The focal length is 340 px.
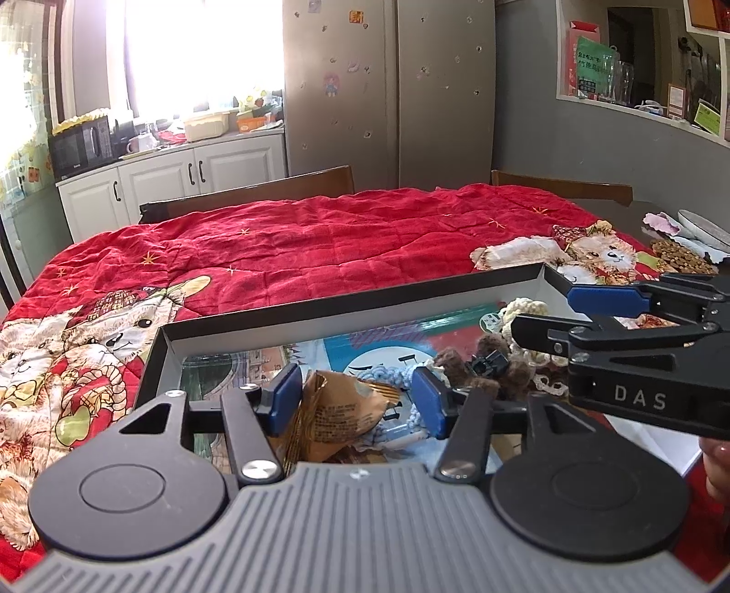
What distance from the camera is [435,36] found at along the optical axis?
3.524ft

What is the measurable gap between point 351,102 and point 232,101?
0.937 m

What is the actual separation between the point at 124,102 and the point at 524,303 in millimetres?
2343

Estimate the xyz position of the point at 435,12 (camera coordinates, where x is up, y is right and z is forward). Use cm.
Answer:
(112.9, 30.4, 101.3)

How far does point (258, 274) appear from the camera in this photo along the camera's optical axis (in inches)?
13.34

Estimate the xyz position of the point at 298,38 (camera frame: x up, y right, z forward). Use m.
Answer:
(0.931, -0.230, 0.992)

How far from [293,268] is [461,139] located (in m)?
1.278

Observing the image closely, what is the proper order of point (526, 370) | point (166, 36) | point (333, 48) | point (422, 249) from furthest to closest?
point (166, 36) → point (333, 48) → point (422, 249) → point (526, 370)

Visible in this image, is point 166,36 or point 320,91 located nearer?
point 320,91

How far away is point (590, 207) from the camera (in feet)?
1.964

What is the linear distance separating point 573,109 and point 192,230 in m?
1.271

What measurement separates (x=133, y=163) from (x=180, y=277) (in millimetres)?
1526

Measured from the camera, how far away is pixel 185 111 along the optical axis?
5.478ft

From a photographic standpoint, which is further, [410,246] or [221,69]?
[221,69]

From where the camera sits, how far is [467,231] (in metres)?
0.425

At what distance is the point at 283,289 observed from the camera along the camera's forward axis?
0.313 metres

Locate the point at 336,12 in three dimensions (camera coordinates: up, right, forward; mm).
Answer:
(1044, -90, 959)

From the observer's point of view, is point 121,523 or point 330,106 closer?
point 121,523

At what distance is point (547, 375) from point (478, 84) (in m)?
1.453

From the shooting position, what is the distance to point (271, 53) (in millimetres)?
1608

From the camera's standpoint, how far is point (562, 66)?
90.1 centimetres

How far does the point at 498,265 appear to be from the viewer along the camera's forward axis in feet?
1.148

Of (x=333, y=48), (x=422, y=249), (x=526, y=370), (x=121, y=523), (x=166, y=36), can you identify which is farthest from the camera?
(x=166, y=36)
